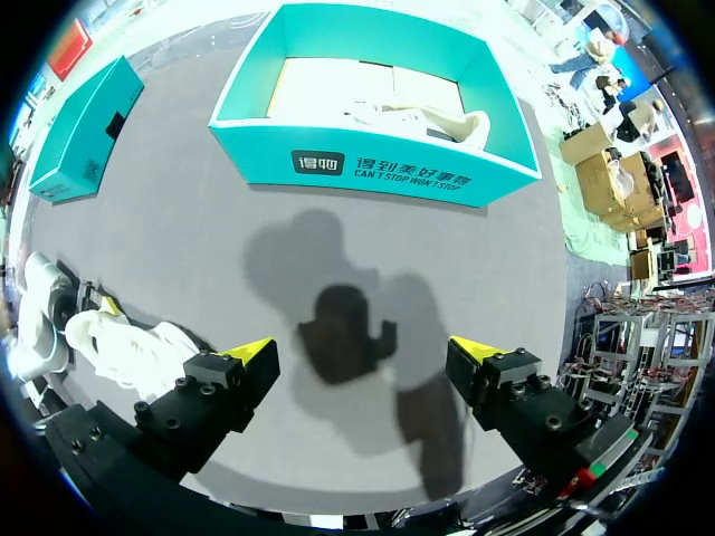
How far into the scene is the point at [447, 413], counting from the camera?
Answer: Approximately 30.5 centimetres
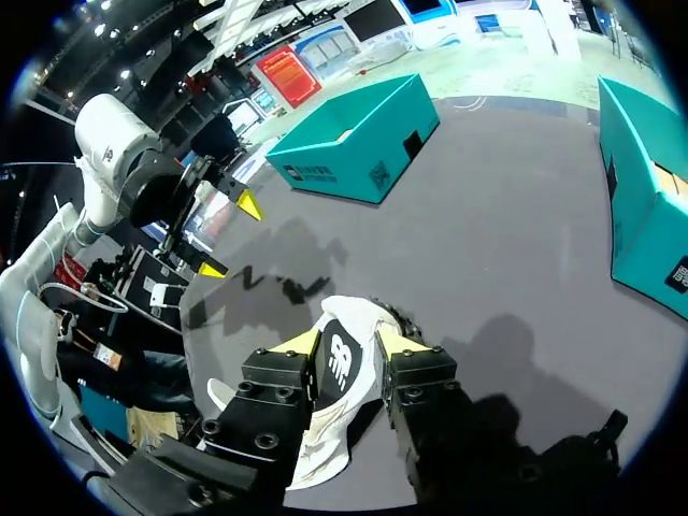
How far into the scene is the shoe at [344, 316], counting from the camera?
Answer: Approximately 18.5 centimetres
